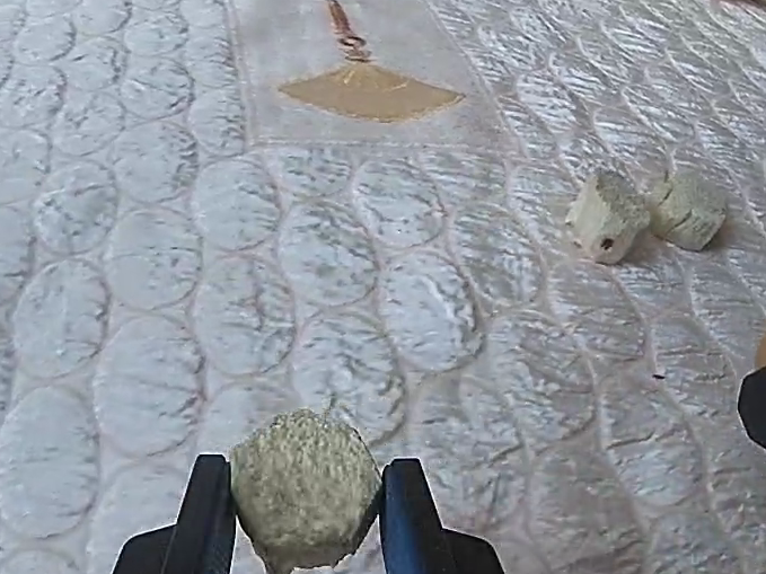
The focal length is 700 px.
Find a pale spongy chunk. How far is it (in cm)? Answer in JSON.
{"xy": [305, 505], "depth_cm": 11.2}
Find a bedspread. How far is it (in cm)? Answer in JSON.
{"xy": [201, 212], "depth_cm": 22.9}
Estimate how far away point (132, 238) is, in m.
0.221
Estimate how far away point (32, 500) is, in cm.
16.4
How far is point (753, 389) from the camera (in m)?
0.128
